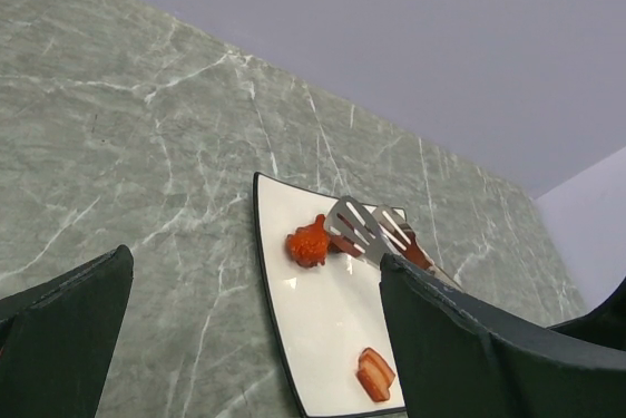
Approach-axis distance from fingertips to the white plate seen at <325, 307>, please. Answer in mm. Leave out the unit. 97
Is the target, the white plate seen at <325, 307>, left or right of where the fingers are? right
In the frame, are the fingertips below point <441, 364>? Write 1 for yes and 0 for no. 0
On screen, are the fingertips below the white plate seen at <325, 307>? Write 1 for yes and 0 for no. 0
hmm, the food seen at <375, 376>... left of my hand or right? right
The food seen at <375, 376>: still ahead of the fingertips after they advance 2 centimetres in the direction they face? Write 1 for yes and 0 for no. 1
